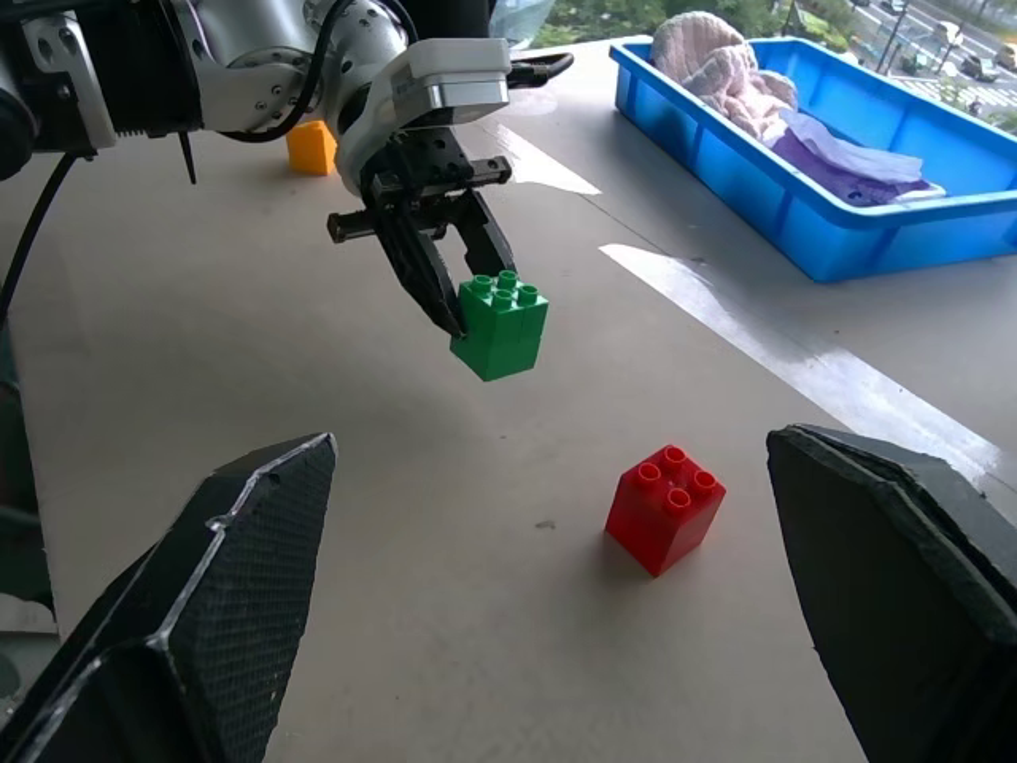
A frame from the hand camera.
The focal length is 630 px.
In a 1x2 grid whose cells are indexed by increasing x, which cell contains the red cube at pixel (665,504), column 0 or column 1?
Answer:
Column 1
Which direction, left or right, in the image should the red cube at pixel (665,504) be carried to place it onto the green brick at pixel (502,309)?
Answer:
Left
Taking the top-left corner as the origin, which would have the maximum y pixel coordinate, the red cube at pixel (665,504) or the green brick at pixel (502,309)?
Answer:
The red cube
